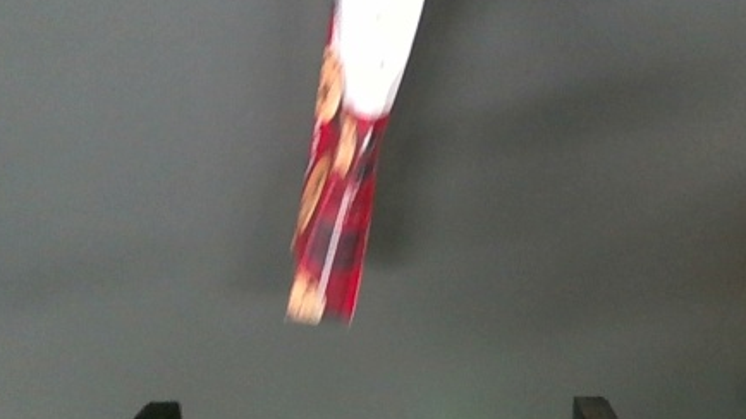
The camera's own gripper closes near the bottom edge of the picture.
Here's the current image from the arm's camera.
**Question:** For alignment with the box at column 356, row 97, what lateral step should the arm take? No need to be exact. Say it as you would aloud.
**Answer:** left two centimetres

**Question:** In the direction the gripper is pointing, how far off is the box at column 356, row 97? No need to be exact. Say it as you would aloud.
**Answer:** eighteen centimetres

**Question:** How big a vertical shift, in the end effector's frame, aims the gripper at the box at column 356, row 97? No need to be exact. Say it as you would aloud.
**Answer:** up seven centimetres

